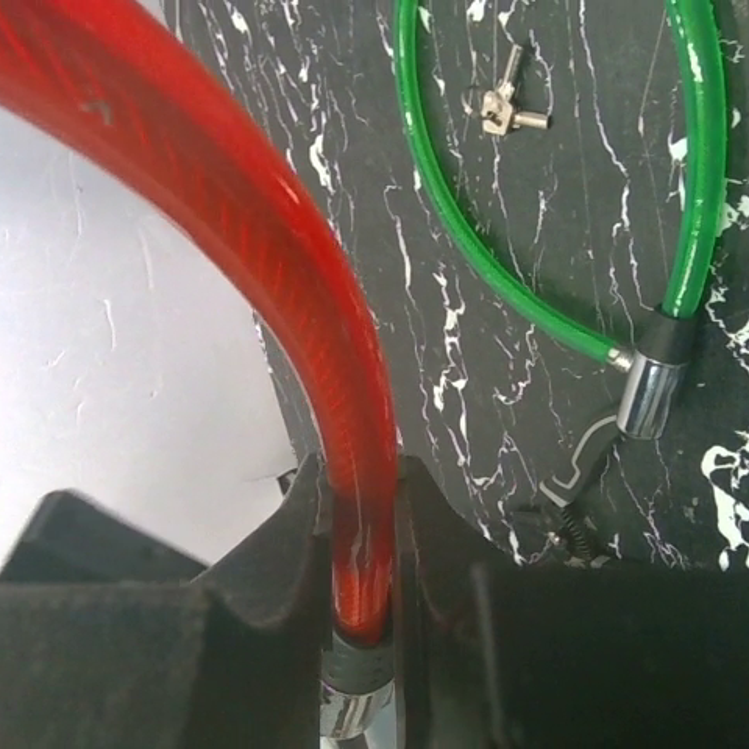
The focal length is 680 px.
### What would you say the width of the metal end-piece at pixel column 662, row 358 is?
2.0 centimeters.

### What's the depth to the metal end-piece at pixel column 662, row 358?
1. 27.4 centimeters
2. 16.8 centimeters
1. 27.4 centimeters

